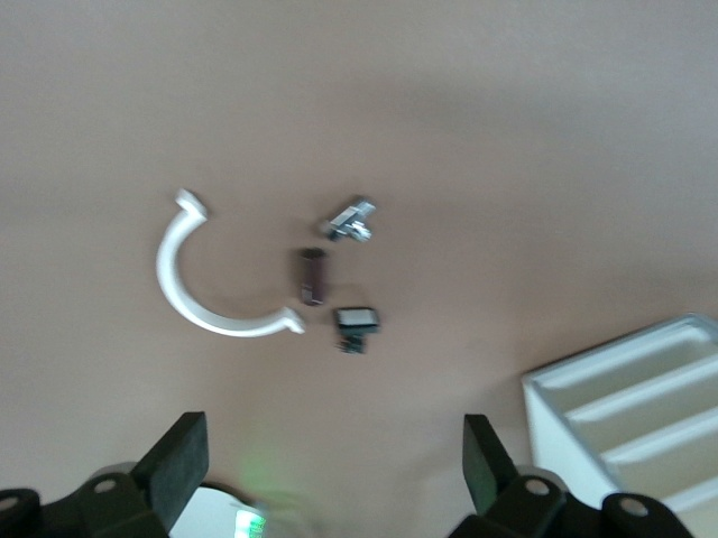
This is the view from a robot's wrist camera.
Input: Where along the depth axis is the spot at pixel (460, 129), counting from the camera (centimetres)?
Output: 46 centimetres.
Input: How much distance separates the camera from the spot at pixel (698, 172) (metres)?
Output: 0.54 metres.
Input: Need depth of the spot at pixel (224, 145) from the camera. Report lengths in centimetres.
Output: 42 centimetres.
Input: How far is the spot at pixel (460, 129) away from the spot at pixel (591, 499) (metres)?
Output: 0.48 metres.
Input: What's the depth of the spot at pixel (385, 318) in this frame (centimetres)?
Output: 55 centimetres.
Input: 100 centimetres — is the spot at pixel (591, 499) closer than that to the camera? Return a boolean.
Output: True
